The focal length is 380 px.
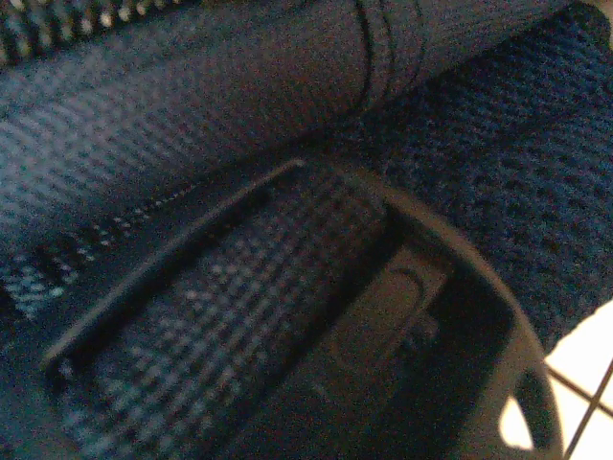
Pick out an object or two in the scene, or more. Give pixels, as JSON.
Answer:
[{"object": "dark plastic buckle", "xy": [383, 307]}]

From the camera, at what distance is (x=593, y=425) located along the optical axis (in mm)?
148
